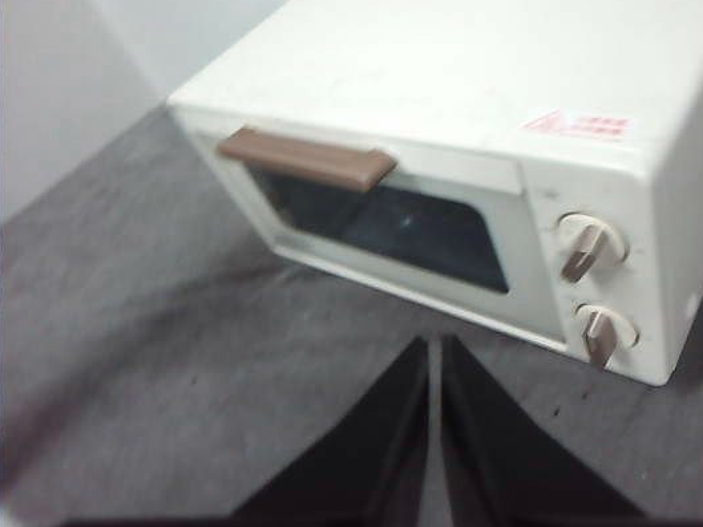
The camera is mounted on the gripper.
how far from the red-printed warning sticker at (577,124) are the gripper tips right now
Give it in centimeters.
~18.9 cm
